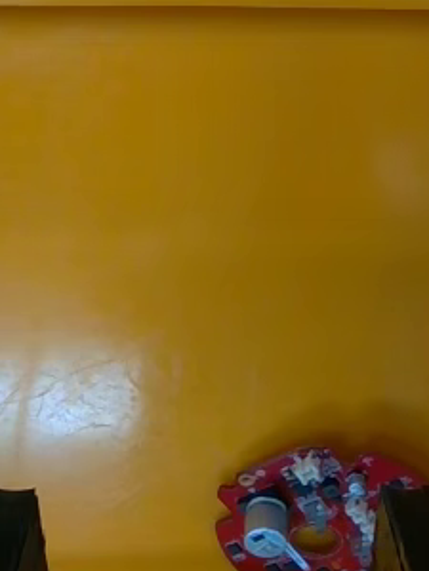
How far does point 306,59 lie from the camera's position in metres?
0.227

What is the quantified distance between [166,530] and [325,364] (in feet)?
0.320

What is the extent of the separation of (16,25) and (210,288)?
11.0 cm

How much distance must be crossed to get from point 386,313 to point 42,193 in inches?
5.03

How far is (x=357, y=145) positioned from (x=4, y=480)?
18.6 cm

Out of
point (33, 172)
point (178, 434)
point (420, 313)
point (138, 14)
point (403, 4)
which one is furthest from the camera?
point (178, 434)

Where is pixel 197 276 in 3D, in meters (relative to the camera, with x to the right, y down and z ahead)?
(-0.006, -0.004, 0.263)

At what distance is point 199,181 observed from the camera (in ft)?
0.807

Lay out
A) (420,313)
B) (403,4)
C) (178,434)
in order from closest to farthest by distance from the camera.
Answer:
(403,4) → (420,313) → (178,434)

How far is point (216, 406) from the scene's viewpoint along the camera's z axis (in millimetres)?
291

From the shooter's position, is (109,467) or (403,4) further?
(109,467)

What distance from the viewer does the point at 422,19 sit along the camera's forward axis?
0.222 meters

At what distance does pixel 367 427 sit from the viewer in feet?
0.979

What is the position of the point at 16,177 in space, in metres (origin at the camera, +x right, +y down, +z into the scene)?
(-0.065, -0.035, 0.242)

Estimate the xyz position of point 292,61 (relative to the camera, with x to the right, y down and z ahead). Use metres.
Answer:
(0.025, -0.070, 0.227)

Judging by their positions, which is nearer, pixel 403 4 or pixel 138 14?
pixel 403 4

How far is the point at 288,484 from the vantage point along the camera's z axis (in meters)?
0.297

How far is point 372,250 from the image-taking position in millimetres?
261

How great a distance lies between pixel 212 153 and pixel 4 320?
9.5 centimetres

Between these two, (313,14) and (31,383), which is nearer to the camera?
(313,14)

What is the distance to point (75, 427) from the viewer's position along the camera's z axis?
0.959 feet

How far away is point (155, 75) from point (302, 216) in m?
0.069

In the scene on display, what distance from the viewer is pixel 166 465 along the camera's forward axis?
30.3 cm
